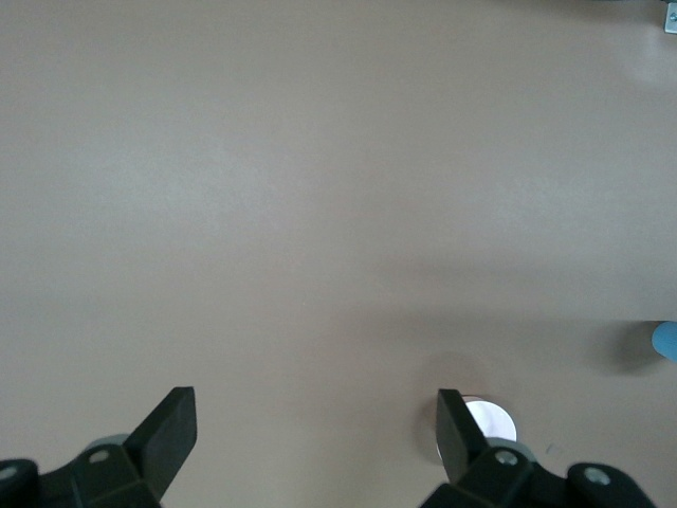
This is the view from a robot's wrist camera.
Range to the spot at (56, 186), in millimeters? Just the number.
586
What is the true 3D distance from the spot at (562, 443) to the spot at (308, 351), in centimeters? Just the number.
43.1
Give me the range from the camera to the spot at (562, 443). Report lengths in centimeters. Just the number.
64.7
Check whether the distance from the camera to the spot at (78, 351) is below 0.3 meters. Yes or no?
No.
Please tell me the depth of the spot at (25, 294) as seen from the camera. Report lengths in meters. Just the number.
0.599
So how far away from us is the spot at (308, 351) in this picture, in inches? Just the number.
24.4
